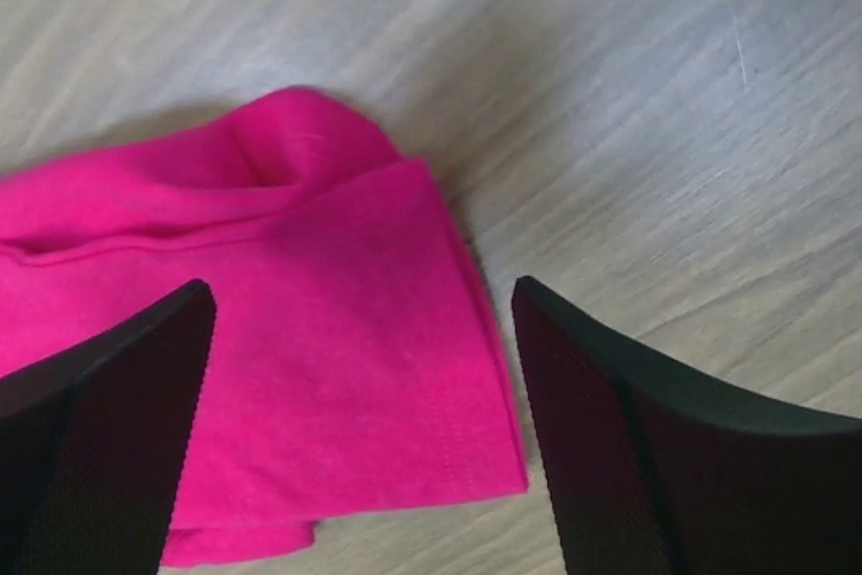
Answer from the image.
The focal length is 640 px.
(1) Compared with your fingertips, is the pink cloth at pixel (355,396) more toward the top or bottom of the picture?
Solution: The pink cloth at pixel (355,396) is closer to the bottom edge than the fingertips.
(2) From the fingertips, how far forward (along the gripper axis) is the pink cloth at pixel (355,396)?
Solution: The pink cloth: 0.8cm.
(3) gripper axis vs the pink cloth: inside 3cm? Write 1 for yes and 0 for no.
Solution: 0
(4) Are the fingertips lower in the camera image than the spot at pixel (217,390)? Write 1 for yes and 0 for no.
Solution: 0.
